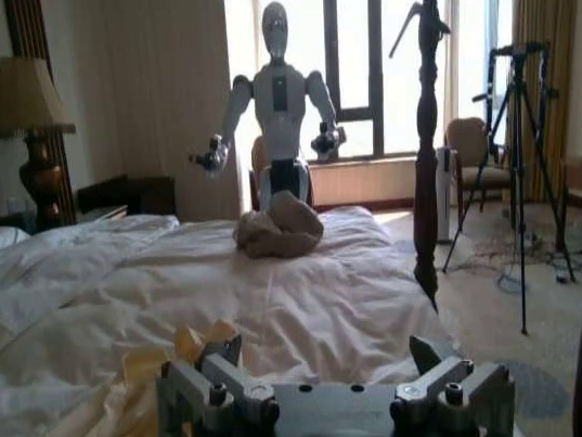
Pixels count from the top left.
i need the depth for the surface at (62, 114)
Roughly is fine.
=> As far as I can tell, the surface at (62, 114) is 2.2m from the camera.
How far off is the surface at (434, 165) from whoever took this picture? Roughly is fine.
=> The camera is separated from the surface at (434, 165) by 1.4m.
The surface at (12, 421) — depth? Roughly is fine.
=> The distance between the lens and the surface at (12, 421) is 0.6m.
